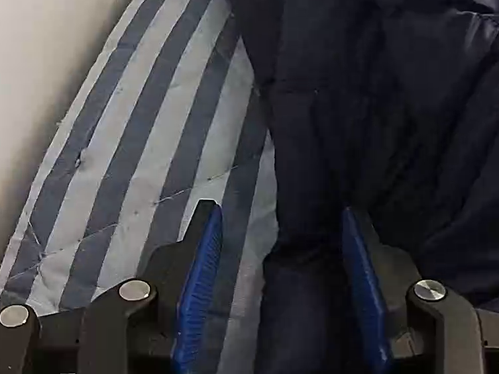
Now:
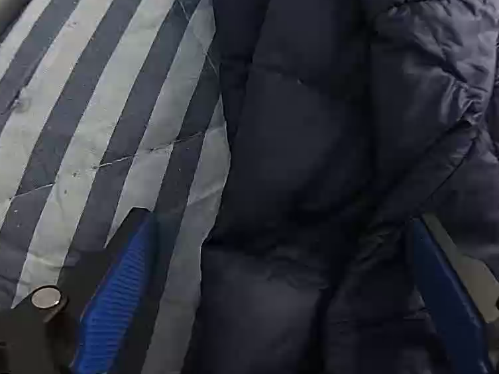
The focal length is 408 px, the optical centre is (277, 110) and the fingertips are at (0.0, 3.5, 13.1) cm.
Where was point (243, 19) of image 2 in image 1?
[273, 43]
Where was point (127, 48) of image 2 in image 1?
[173, 99]
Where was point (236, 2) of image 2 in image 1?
[264, 31]
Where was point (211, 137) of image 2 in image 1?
[266, 158]
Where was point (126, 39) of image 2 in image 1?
[171, 92]
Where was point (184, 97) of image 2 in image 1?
[234, 129]
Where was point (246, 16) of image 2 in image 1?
[270, 43]
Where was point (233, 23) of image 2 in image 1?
[266, 50]
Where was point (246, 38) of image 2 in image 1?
[271, 61]
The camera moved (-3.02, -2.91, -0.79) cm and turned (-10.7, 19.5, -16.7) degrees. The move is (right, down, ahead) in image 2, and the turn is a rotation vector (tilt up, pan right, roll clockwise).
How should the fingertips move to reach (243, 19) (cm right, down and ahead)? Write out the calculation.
In image 1: (273, 43)
Lens distortion: small
Without the rotation = (273, 43) rotated by (10.7, -19.5, 16.7) degrees = (160, -64)
Disparity in x = 160 − 243 = -83 px
Pixels from centre = 160 − 277 = -117 px
Depth = (focal length × move right − pixels from centre × move ahead) / disparity = (408 × (-3.02) − (-117) × (-0.79)) / (-83) = (-1232.16 − 92.43) / (-83) = -1324.59 / (-83) = 16.0 cm
Right of the camera = (x − centre x) × depth / focal length = (243 − 277) × 16.0 / 408 = -1.3 cm
Down from the camera = (y − centre y) × depth / focal length = (19 − 110) × 16.0 / 408 = -3.6 cm
From the fingertips = (right, down, depth) − fingertips = (-1.3, -3.6, 16.0) − (0.0, 3.5, 13.1) = (-1.3, -7.1, 2.9) cm
If I closed now, would that point be between the fingertips? no
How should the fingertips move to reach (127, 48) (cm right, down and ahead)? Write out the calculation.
In image 1: (173, 99)
Lens distortion: small
Without the rotation = (173, 99) rotated by (10.7, -19.5, 16.7) degrees = (21, -45)
Disparity in x = 21 − 127 = -106 px
Pixels from centre = 21 − 277 = -256 px
Depth = (focal length × move right − pixels from centre × move ahead) / disparity = (408 × (-3.02) − (-256) × (-0.79)) / (-106) = (-1232.16 − 202.24) / (-106) = -1434.4 / (-106) = 13.5 cm
Right of the camera ≈ -5.3 cm
Down from the camera ≈ -2.2 cm
From the fingertips = (right, down, depth) − fingertips = (-5.3, -2.2, 13.5) − (0.0, 3.5, 13.1) = (-5.3, -5.7, 0.4) cm
If I closed now, would that point be between the fingertips? no
